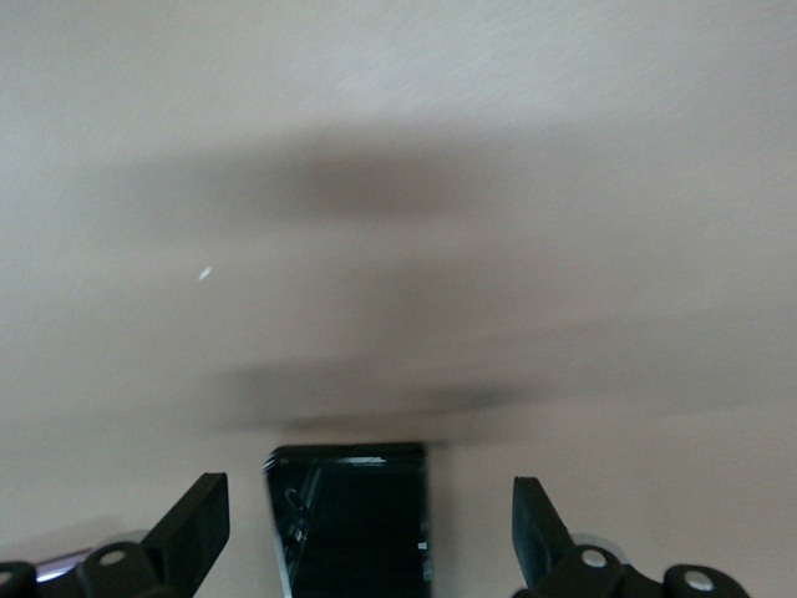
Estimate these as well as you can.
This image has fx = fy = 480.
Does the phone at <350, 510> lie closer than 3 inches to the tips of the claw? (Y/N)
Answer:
Y
